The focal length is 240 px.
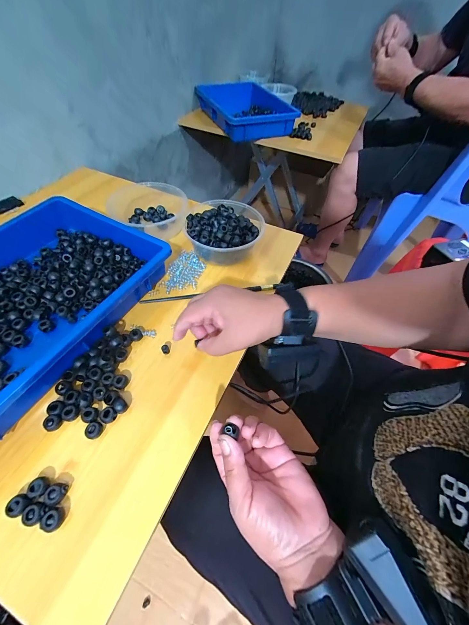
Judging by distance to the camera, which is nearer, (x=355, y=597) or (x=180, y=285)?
(x=355, y=597)

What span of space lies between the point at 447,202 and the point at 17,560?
1045 mm

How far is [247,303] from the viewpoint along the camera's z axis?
9.95 inches

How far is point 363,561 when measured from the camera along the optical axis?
167 millimetres

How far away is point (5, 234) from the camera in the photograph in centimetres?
37.6

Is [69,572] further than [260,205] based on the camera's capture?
No

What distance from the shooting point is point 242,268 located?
42.9cm

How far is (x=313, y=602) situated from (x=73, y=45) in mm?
870

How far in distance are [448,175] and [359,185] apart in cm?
20.6

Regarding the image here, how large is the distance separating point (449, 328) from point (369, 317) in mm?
71

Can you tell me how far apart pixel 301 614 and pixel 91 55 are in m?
0.89

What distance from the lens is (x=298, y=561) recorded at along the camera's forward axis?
0.605 feet

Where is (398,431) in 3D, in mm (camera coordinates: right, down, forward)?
(145, 106, 217)

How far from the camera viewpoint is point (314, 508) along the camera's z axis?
0.20 metres

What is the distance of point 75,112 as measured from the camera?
536mm

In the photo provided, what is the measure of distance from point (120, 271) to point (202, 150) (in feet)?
2.59

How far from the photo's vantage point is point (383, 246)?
848 mm

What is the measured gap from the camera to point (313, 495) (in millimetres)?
212

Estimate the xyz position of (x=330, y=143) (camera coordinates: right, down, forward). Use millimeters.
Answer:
(279, -494, 713)

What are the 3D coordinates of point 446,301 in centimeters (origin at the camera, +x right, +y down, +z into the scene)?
(20.5, -1.1, 23.7)

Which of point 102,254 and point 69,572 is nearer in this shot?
point 69,572

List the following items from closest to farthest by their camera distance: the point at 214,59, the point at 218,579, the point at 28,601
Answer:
the point at 28,601, the point at 218,579, the point at 214,59

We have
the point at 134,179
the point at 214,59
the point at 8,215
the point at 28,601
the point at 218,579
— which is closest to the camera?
the point at 28,601
